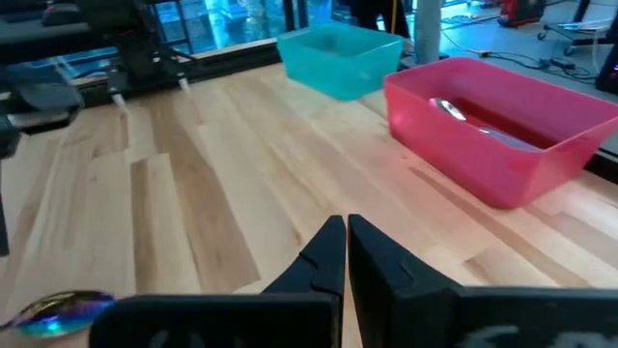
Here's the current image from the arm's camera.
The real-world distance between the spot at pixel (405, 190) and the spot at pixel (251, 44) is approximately 53.7 cm.
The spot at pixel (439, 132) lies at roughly 29.4 cm from the camera.
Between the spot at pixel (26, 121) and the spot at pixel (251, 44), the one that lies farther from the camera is the spot at pixel (251, 44).
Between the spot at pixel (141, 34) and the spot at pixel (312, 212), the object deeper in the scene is the spot at pixel (141, 34).
